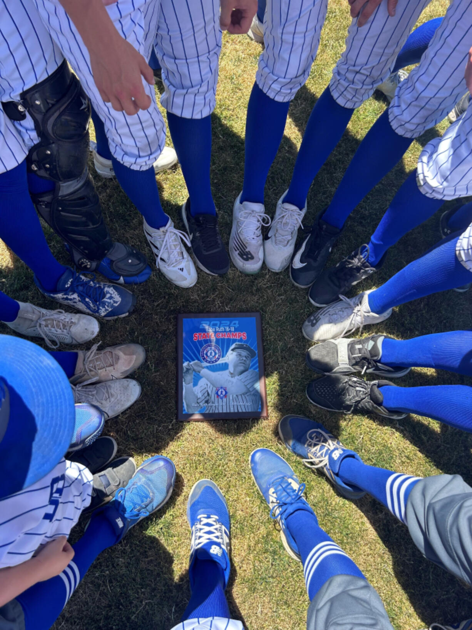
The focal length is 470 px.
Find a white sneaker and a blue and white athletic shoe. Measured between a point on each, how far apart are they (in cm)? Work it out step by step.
White sneaker: pixel (54, 326), depth ≈ 118.4 cm
Blue and white athletic shoe: pixel (279, 491), depth ≈ 117.2 cm
Gap across the image ≈ 70.8 cm
Depth gap = 118.4 − 117.2 = 1.2 cm
Distance = √(gap across the image² + depth gap²) = √(70.8² + 1.2²) = 70.8 cm
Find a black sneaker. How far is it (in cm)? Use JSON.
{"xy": [352, 357], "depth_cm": 124.6}
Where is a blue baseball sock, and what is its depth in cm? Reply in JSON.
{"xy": [317, 145], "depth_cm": 113.8}
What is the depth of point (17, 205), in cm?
92.1
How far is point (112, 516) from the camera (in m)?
1.098
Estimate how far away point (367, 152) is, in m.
1.084
